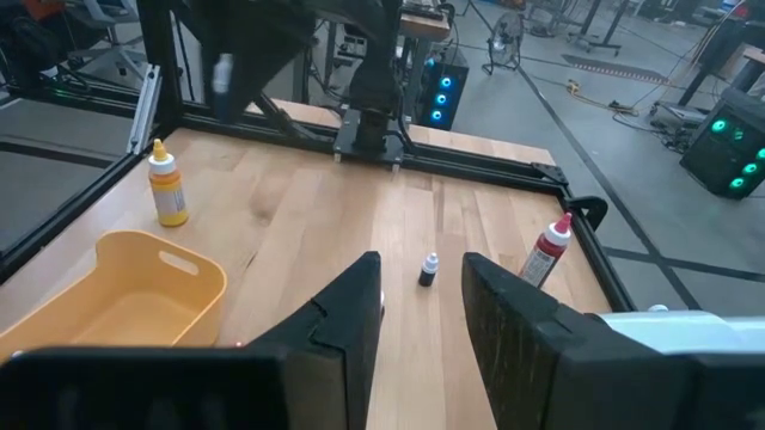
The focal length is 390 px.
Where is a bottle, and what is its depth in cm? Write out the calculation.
Pixel: (163, 172)
Endpoints: (157, 139), (174, 225)
Size in the image = sqrt((174 - 157)^2 + (225 - 139)^2) = 88 px
True size: about 11.3 cm
Depth = focal length * true size / size in the image = 390 * 11.3 / 88 = 50.1 cm
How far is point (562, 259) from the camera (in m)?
0.587
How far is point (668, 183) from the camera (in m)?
2.849
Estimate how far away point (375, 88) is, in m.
0.622
